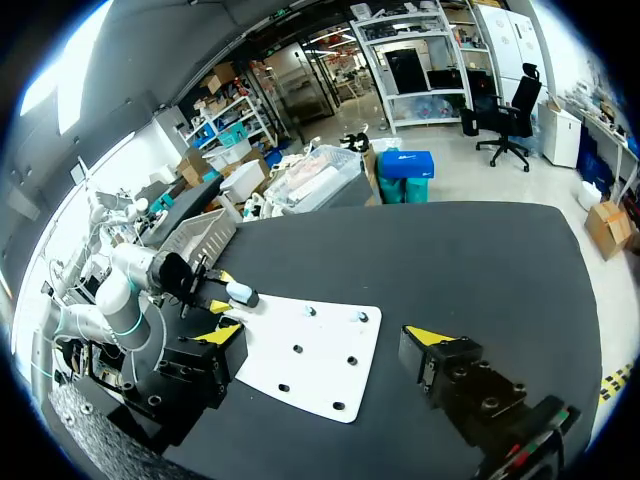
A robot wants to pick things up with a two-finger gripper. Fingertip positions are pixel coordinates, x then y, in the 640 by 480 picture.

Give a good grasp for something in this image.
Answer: [[226, 299], [241, 278]]

